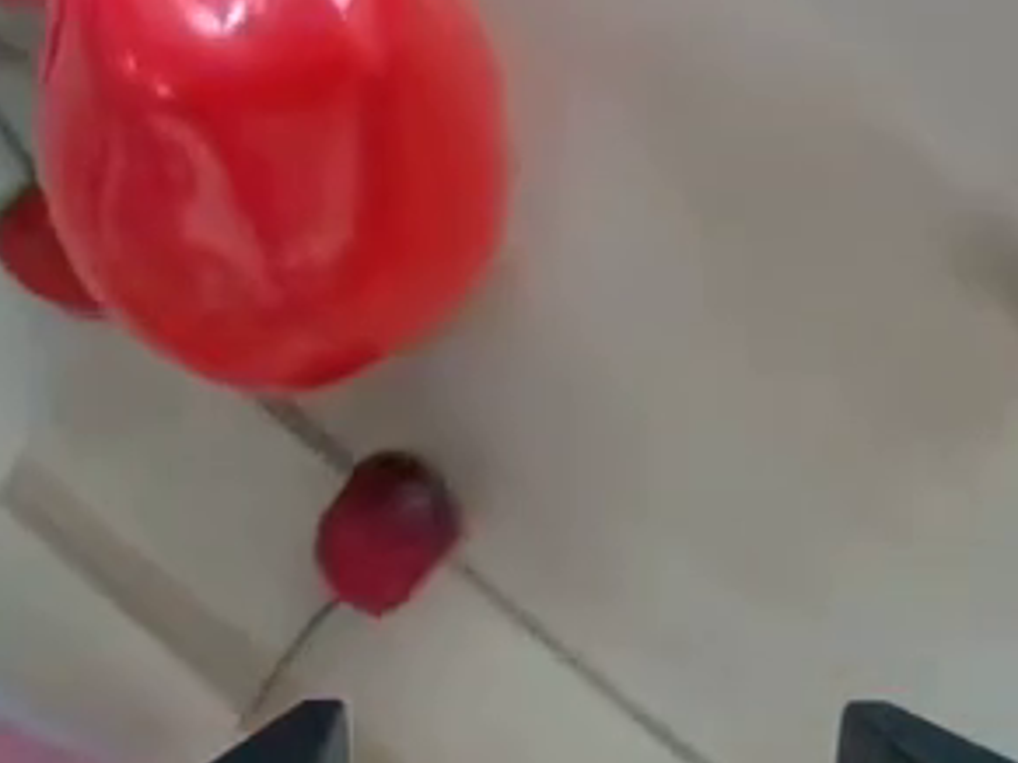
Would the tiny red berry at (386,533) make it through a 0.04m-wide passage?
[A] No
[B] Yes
[B] Yes

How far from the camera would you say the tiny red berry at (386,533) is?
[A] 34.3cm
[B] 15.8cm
[B] 15.8cm

